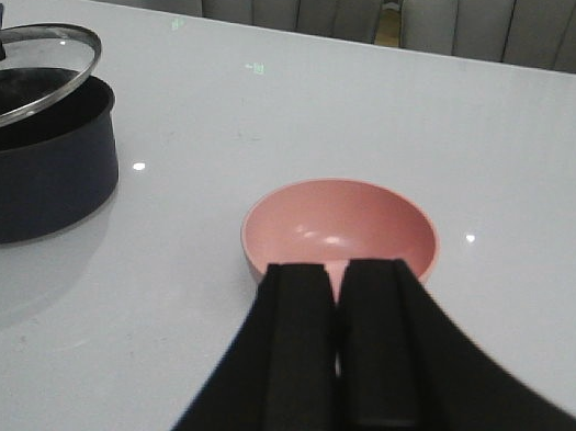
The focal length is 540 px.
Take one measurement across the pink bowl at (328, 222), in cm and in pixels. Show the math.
Physical size: about 13.6 cm
Edge pixels: (241, 237), (437, 237)
Size in pixels = 437 - 241 = 196 px
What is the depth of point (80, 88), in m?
0.517
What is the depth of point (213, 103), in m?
0.678
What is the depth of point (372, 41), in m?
1.284
